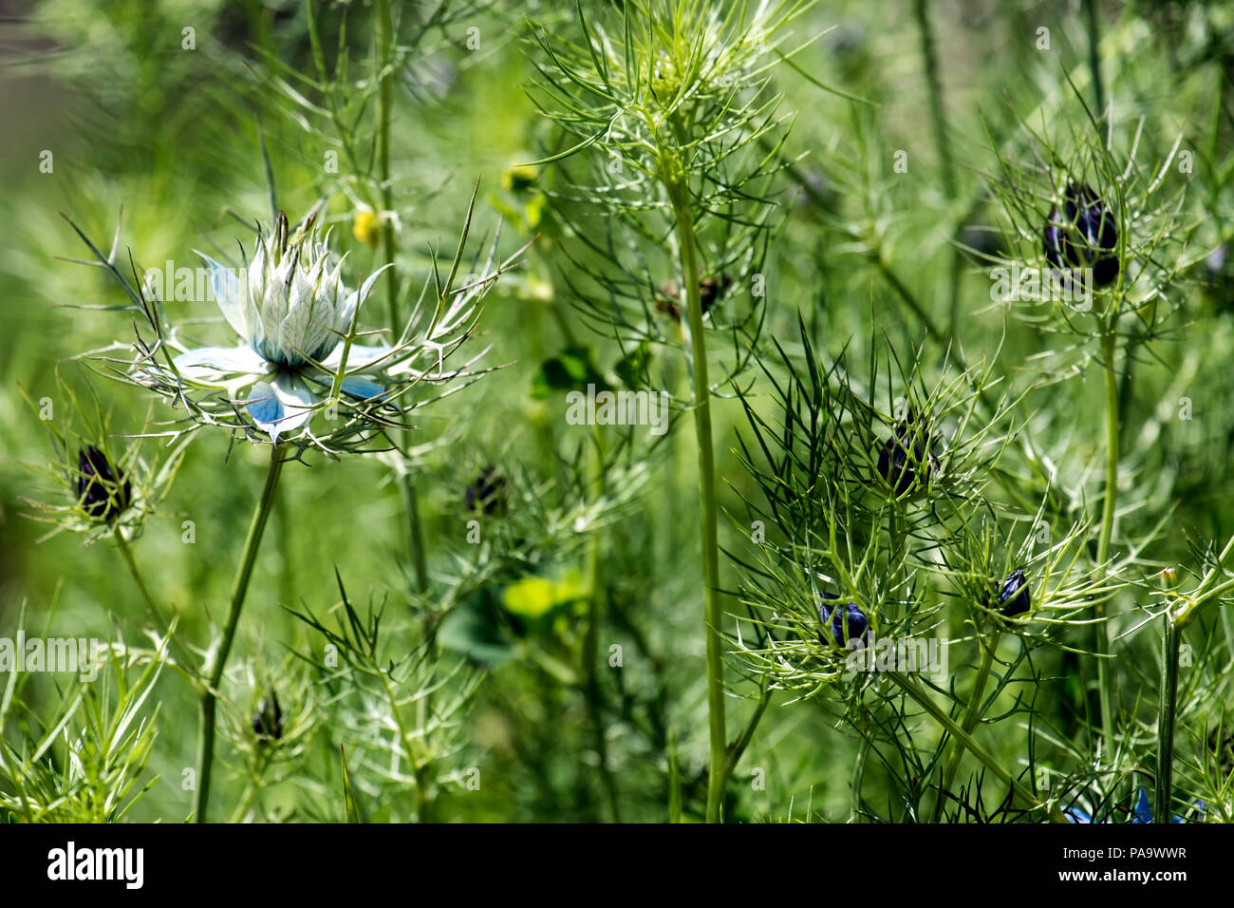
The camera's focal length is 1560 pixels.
The longest visible dimension of the bracts around flower @ column 308, row 345 is 4.9 centimeters.
